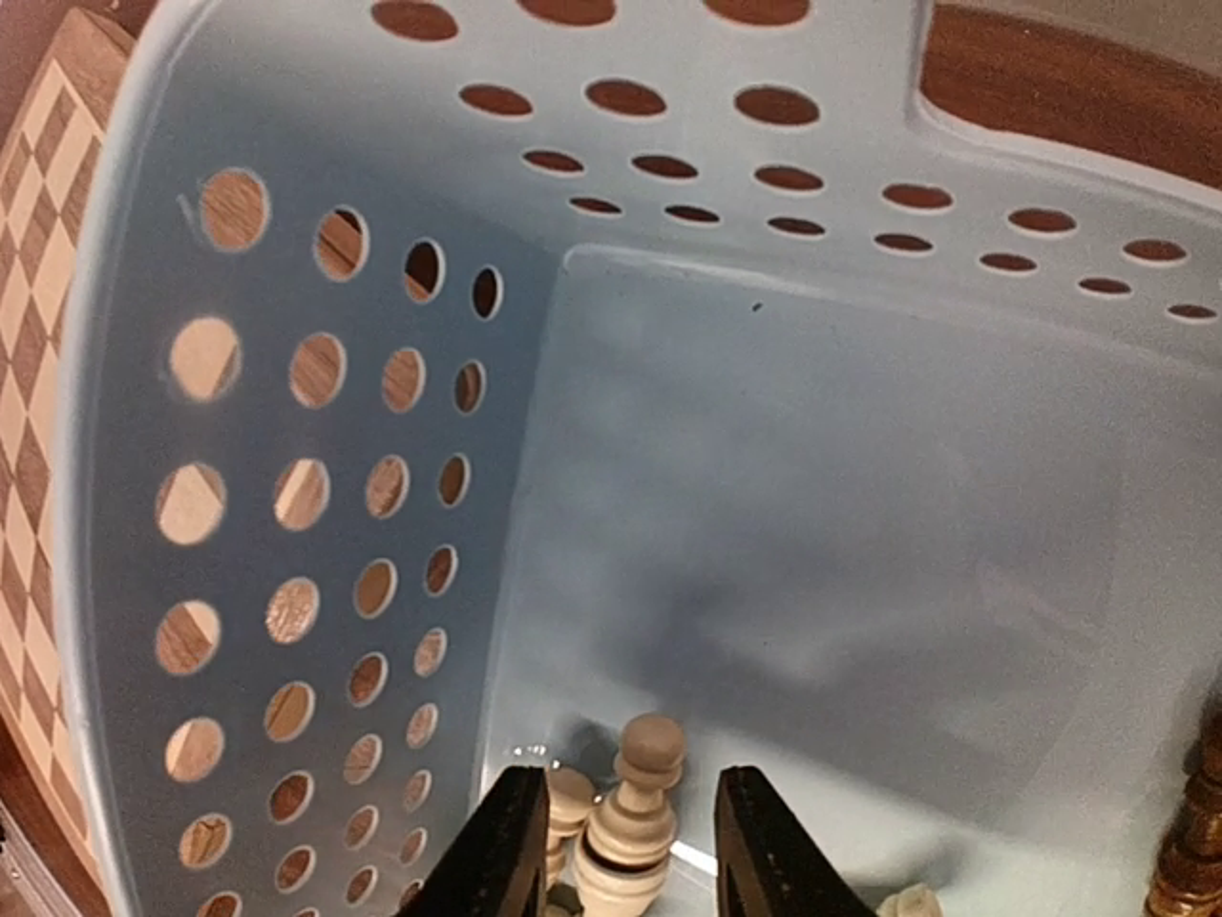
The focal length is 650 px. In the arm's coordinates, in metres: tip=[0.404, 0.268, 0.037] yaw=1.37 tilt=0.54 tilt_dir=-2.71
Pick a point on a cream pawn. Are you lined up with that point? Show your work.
Cream pawn: at (631, 830)
Spot straight below the gripper: (647, 776)
Gap right in the image ≈ -0.002 m
Gap up in the image ≈ -0.010 m
Image right, in the arm's axes = (cos(yaw), sin(yaw)) = (cos(1.37), sin(1.37)) = (0.199, 0.980)
Image up, in the arm's axes = (-sin(yaw), cos(yaw)) = (-0.980, 0.199)
Move = gap right × image right + gap up × image up = -0.002 × (0.199, 0.980) + (-0.010) × (-0.980, 0.199) = (0.009, -0.004) m
Goal = tip + move = (0.404, 0.268) + (0.009, -0.004) = (0.413, 0.264) m
Distance to move = √(0.009² + (-0.004)²) = 0.010 m
Lined up (within 0.02 m)? 0.010 < 0.02, so yes
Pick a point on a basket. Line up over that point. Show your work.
Basket: at (287, 344)
Spot straight below the gripper: (647, 776)
Gap right in the image ≈ -0.024 m
Gap up in the image ≈ 0.067 m
Image right, in the arm's axes = (cos(yaw), sin(yaw)) = (cos(1.37), sin(1.37)) = (0.199, 0.980)
Image up, in the arm's axes = (-sin(yaw), cos(yaw)) = (-0.980, 0.199)
Move = gap right × image right + gap up × image up = -0.024 × (0.199, 0.980) + 0.067 × (-0.980, 0.199) = (-0.070, -0.010) m
Goal = tip + move = (0.404, 0.268) + (-0.070, -0.010) = (0.334, 0.258) m
Distance to move = √((-0.070)² + (-0.010)²) = 0.071 m
Lined up before moving (within 0.02 m)? 0.071 ≥ 0.02, so no
